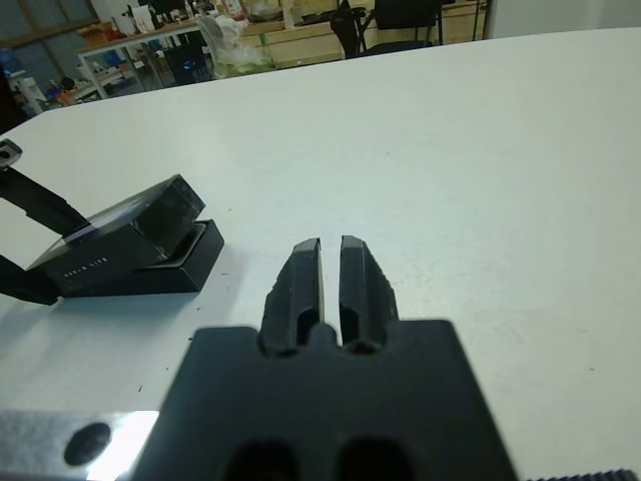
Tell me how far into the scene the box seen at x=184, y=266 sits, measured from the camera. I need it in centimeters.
It's 17.8 centimeters away.
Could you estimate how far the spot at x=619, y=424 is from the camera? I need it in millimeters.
The depth is 106 millimeters.
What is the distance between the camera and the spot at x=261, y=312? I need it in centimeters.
Looks like 17.1 centimeters.
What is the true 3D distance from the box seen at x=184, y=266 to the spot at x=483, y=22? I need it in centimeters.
Straight line: 300.1 centimeters.
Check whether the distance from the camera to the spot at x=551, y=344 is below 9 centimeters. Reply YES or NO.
NO
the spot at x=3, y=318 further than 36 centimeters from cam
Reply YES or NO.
NO
